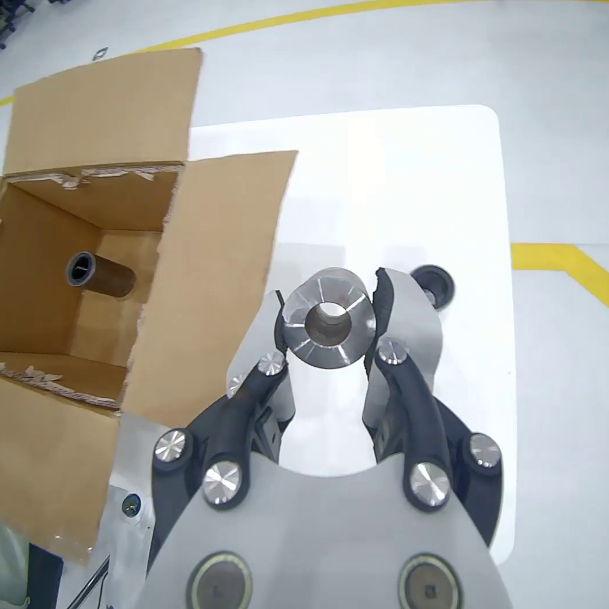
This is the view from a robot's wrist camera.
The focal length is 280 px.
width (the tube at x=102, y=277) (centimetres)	5.0
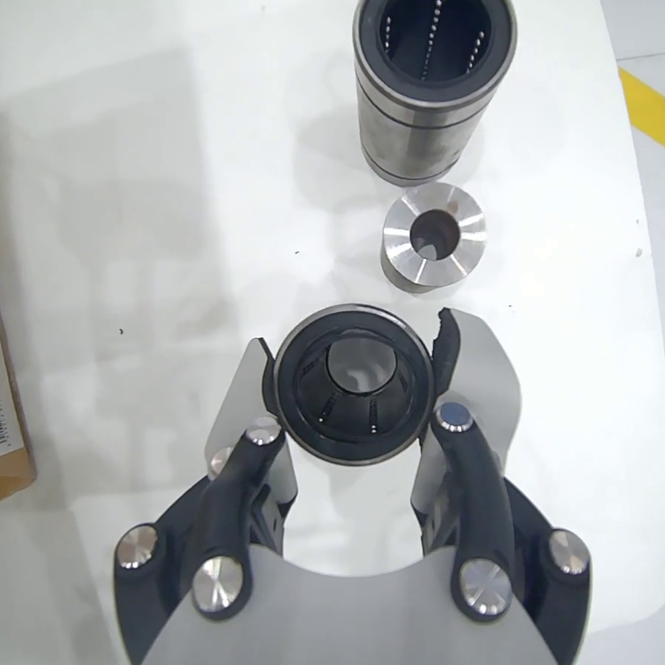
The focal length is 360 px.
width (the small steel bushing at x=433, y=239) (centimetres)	3.8
